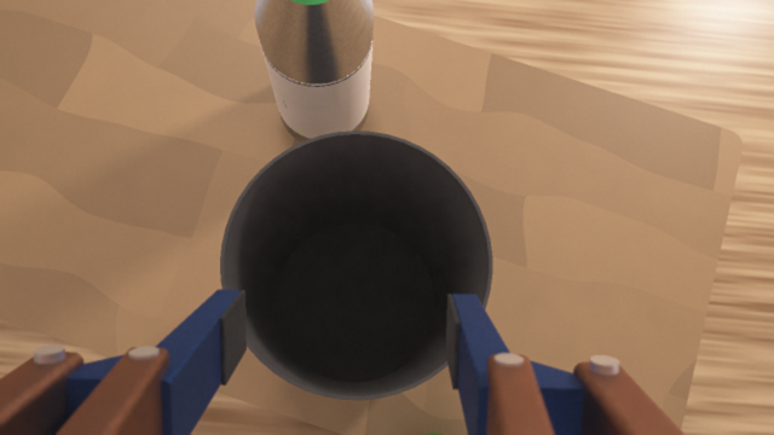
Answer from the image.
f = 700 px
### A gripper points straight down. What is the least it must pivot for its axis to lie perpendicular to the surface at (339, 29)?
About 67°.

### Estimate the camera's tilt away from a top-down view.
About 13°.

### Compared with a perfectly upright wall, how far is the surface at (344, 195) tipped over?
About 2°.

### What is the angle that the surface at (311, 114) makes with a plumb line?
About 0°.

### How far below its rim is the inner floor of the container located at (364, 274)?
About 0.142 meters.

